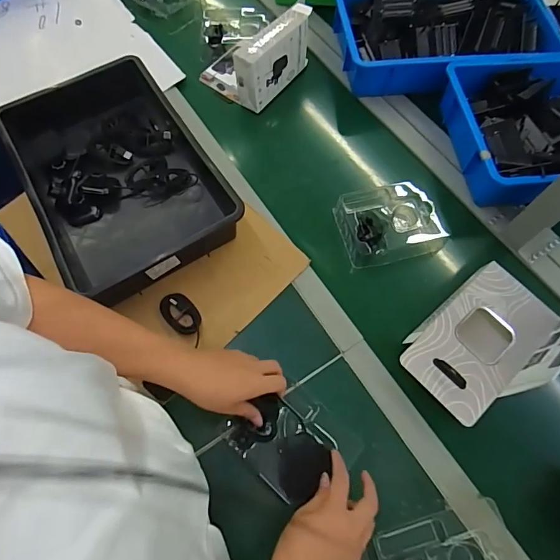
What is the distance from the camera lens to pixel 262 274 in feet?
2.212

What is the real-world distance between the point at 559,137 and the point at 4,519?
35.91 inches

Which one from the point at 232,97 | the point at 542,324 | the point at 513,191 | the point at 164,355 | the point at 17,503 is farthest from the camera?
the point at 232,97

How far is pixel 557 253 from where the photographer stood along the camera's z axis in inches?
28.07

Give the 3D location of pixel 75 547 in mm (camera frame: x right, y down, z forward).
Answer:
(-91, 118, 194)

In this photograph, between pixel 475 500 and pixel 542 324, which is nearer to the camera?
pixel 475 500

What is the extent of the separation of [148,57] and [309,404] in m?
0.757

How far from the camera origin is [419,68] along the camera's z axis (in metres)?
0.756

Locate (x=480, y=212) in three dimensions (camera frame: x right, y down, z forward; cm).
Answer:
(35.2, -12.3, 74.6)

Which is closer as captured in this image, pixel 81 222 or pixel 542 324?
pixel 542 324

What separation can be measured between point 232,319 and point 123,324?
0.210 metres

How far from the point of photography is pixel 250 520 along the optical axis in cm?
58.1

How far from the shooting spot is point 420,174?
83.0cm

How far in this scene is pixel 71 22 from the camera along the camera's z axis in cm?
88.9

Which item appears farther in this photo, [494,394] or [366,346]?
[366,346]

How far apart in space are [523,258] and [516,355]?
0.179 metres

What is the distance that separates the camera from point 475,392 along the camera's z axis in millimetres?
588

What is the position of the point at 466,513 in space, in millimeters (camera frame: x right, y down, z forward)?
(227, 282, 556)

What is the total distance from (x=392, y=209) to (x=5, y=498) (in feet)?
2.115

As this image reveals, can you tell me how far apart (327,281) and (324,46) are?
0.569 m

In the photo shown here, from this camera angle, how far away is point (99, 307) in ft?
1.475

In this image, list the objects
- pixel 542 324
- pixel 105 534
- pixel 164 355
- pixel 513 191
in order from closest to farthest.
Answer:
pixel 105 534
pixel 164 355
pixel 542 324
pixel 513 191

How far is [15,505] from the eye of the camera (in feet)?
0.600
